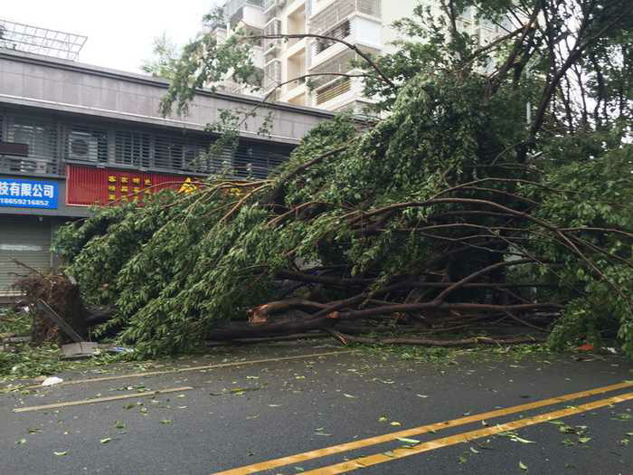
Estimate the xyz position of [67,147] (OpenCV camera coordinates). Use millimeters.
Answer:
(-6976, -2532, 15406)

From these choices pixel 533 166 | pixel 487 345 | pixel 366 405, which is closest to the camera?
pixel 366 405

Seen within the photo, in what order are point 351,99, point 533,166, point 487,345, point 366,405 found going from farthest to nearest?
point 351,99 → point 533,166 → point 487,345 → point 366,405

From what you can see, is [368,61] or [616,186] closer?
[616,186]

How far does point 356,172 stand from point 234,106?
1040 cm

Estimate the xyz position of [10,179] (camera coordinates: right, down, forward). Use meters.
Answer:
(-7.95, -1.50, 14.30)

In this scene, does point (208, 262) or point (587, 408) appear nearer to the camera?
point (587, 408)

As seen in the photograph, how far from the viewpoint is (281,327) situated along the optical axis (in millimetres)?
8758

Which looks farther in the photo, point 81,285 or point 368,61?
point 368,61

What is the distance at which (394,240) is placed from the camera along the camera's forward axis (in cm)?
882

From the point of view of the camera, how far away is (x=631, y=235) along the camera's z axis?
7234mm

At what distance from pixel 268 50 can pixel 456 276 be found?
32872 mm

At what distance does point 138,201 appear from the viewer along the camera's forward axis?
1060 cm

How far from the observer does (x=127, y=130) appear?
16312 millimetres

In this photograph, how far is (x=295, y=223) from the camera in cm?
838

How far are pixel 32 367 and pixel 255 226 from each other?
3.40 m

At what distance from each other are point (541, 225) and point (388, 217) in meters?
2.33

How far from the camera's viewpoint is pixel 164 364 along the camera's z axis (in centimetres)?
731

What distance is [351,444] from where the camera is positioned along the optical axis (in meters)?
3.84

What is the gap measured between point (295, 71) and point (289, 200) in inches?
1232

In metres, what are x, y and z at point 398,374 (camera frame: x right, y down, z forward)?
(0.96, 1.60, 6.45)

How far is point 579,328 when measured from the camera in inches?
299

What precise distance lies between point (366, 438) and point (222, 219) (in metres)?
5.44
